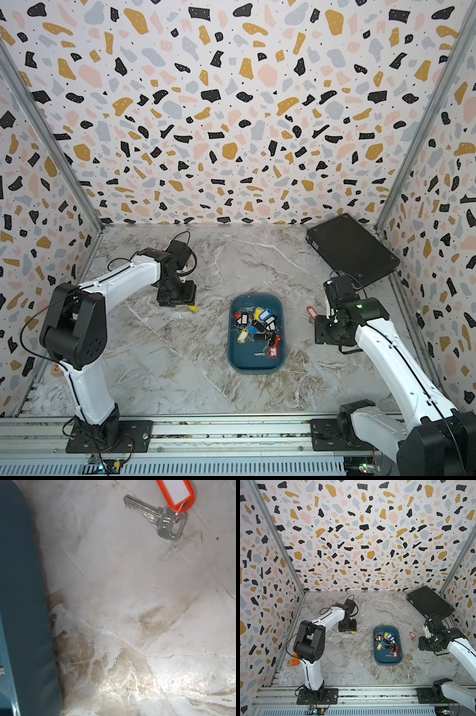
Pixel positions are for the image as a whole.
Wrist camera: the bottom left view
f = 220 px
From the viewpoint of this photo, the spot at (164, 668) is 7.8 inches away.
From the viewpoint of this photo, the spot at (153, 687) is 8.0 inches away.
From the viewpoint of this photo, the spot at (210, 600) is 7.0 inches away.
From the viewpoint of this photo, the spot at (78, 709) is 9.1 inches away.
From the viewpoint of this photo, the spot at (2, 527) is 6.9 inches away.
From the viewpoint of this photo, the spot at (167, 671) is 7.7 inches away.
